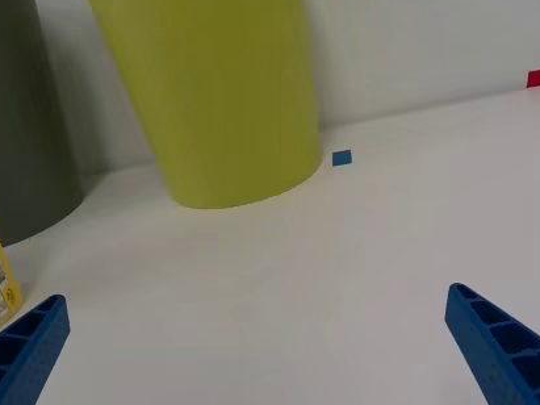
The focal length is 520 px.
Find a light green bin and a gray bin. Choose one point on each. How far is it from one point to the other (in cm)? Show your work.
Light green bin: at (216, 75), depth ≈ 41.7 cm
Gray bin: at (4, 108), depth ≈ 47.2 cm
Offset in the image plane ≈ 20.1 cm
Depth offset = 47.2 − 41.7 = 5.5 cm
Distance = √(offset in the image plane² + depth offset²) = √(20.1² + 5.5²) = 20.8 cm
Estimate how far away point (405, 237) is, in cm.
34.7
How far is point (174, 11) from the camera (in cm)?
39.4
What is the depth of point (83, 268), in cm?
41.2
